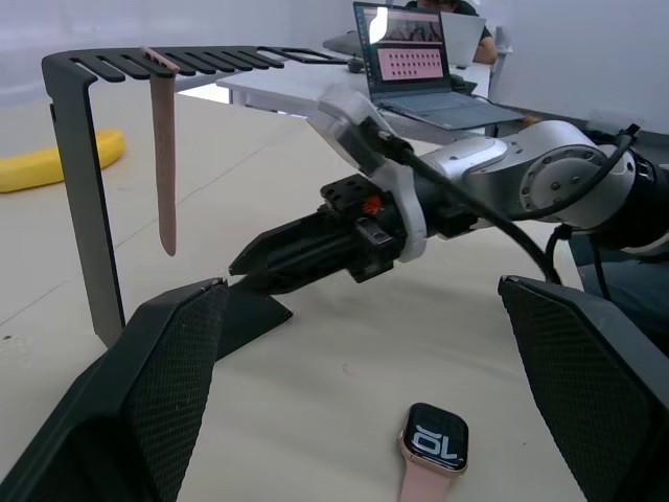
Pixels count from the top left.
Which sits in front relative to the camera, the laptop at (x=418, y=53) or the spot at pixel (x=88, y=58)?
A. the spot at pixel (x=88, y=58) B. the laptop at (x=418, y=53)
A
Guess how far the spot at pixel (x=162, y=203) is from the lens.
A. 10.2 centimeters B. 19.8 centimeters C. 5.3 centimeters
B
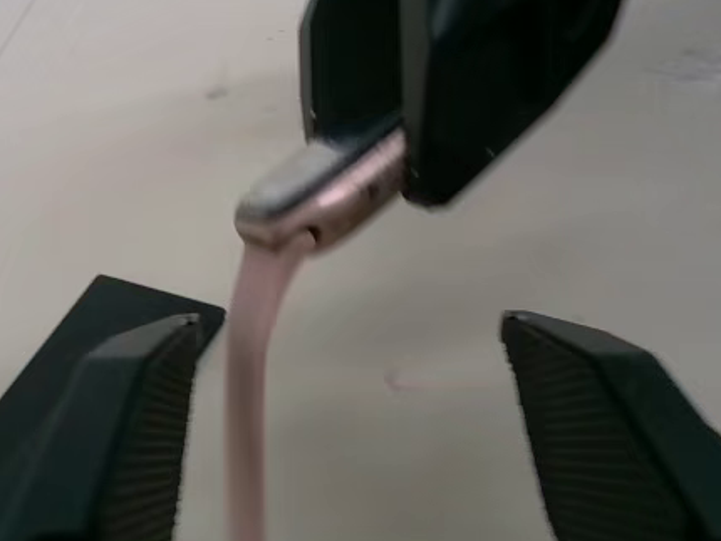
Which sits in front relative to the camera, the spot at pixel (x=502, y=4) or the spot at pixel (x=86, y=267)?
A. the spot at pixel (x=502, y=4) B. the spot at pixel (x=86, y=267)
A
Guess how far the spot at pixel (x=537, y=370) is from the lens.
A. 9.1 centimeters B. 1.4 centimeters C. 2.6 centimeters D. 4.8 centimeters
A
